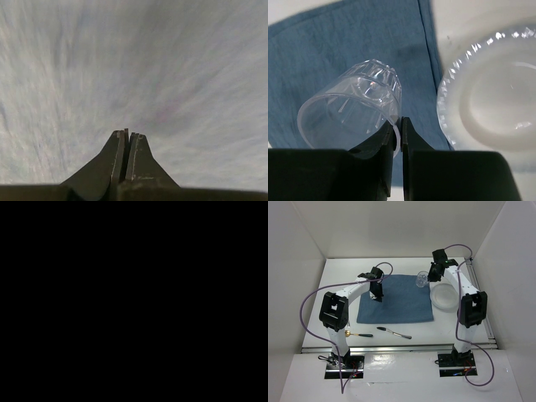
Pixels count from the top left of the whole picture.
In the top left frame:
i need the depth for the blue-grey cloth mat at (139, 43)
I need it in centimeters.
Around 17.1cm

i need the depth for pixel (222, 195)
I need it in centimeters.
Around 3.3cm

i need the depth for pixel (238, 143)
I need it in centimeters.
Around 22.9cm

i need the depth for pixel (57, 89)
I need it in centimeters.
Around 18.0cm

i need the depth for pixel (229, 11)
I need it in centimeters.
Around 16.6cm

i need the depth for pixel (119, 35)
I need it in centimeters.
Around 16.6cm

